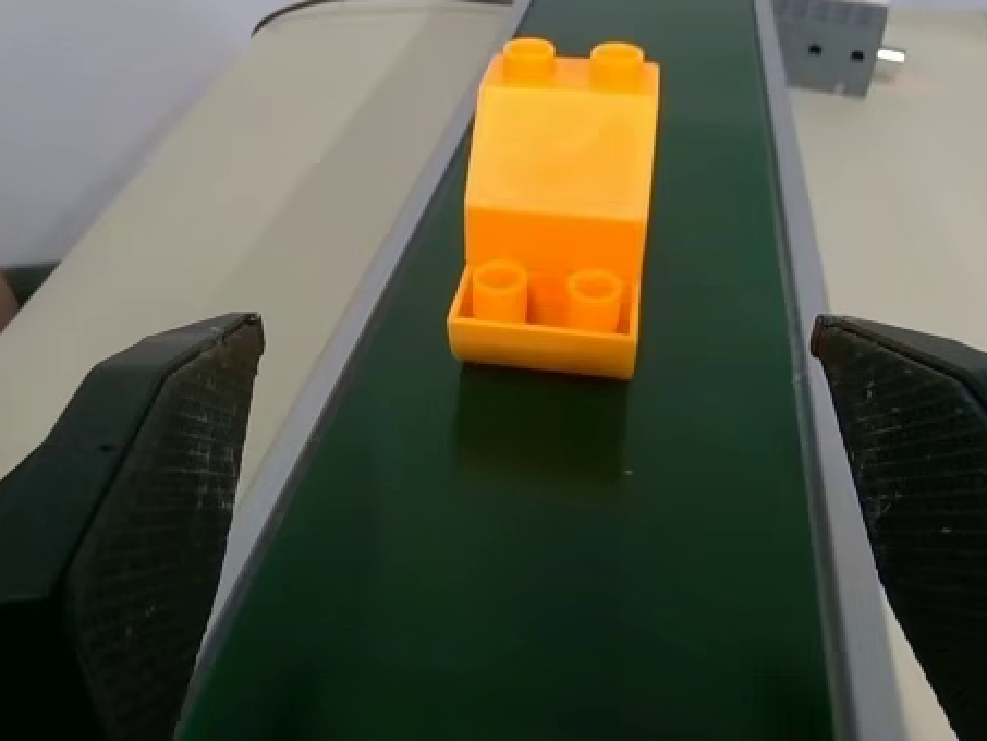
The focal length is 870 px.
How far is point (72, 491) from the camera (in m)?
0.063
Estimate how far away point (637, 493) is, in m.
0.124
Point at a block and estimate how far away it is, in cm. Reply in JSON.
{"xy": [558, 208], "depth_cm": 14.0}
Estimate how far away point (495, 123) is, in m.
0.147
